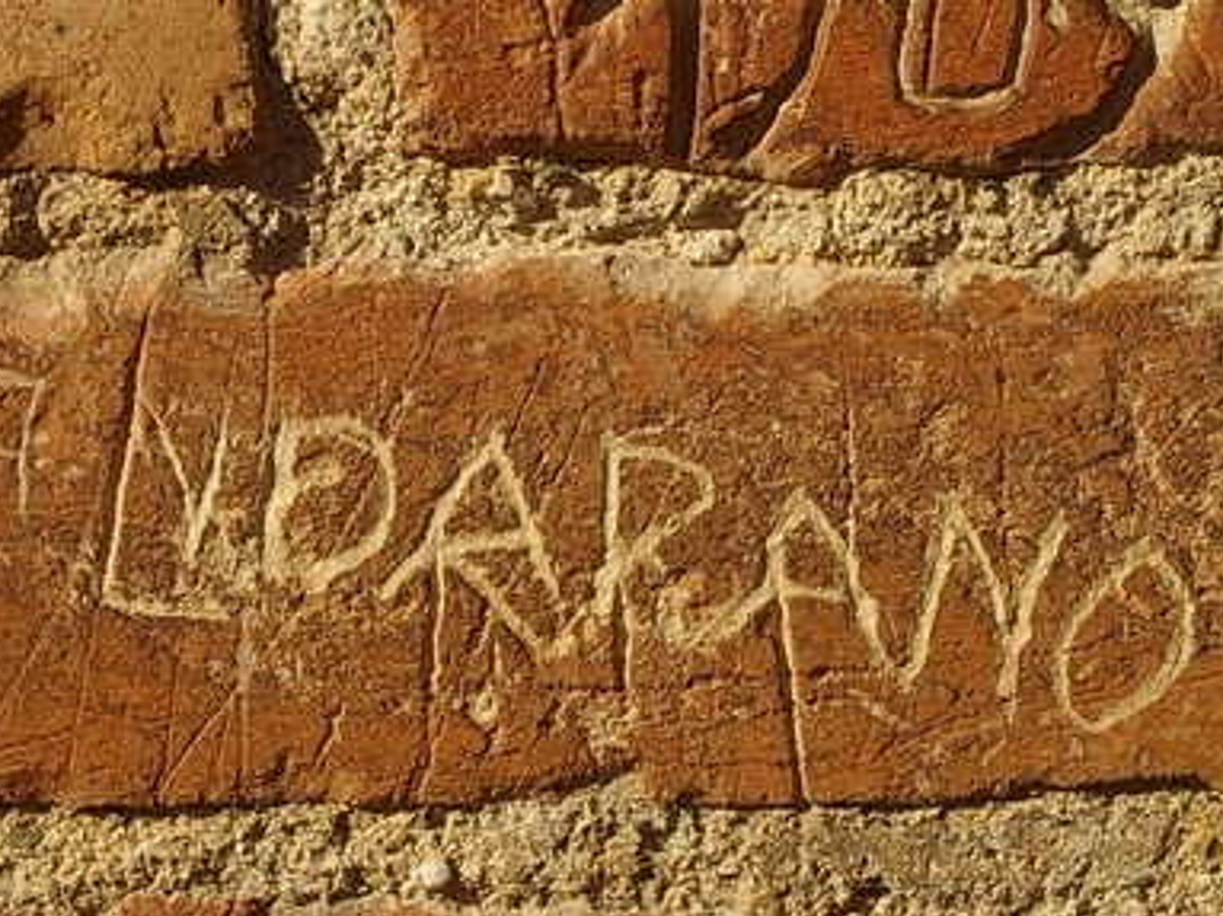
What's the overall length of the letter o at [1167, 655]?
about 2.1 cm

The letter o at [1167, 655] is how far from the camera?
about 42.8 cm

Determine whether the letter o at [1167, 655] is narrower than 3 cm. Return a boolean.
true

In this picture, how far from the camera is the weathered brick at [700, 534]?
about 42.8 cm

